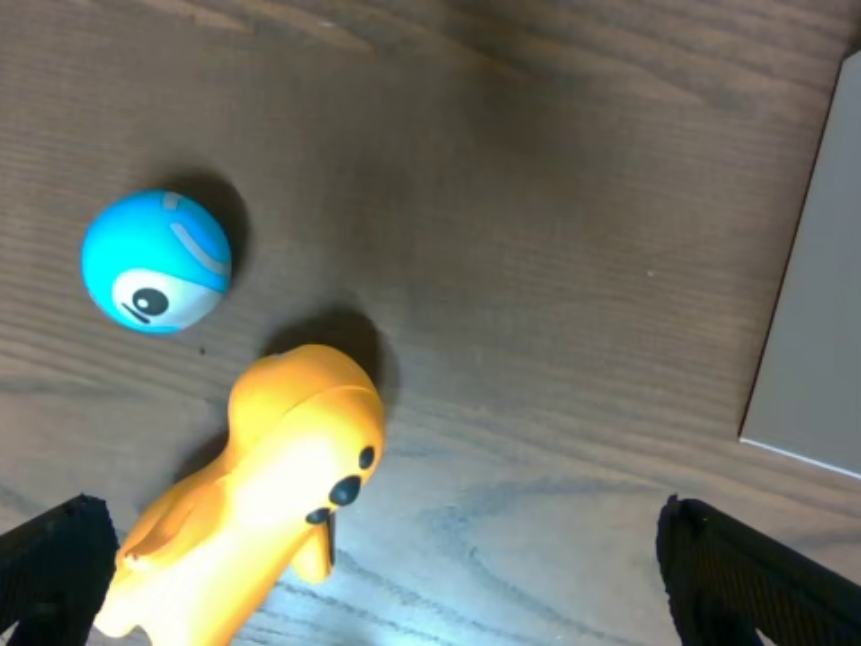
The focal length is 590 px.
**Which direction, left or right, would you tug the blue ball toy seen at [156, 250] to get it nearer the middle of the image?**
Right

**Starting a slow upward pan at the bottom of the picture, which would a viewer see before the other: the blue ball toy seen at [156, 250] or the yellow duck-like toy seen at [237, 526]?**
The yellow duck-like toy

